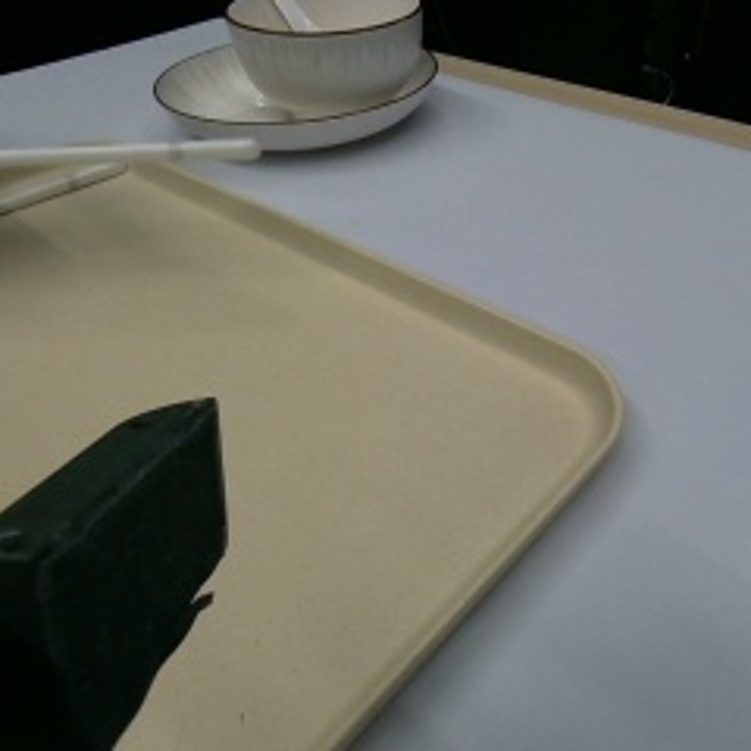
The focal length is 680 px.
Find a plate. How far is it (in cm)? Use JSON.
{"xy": [204, 89], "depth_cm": 44.7}
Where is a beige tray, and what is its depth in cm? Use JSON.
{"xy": [126, 298], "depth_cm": 29.6}
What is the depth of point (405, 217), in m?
0.35
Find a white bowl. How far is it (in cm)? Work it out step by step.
Location: (342, 64)
Opposite edges: (236, 53), (420, 53)
Size in pixels = 420 - 236 = 184 px
Physical size ~ 10.5 cm
Depth = focal length * physical size / size in pixels = 680 * 10.5 / 184 = 38.8 cm
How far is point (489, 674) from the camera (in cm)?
17.4
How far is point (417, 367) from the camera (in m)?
0.26
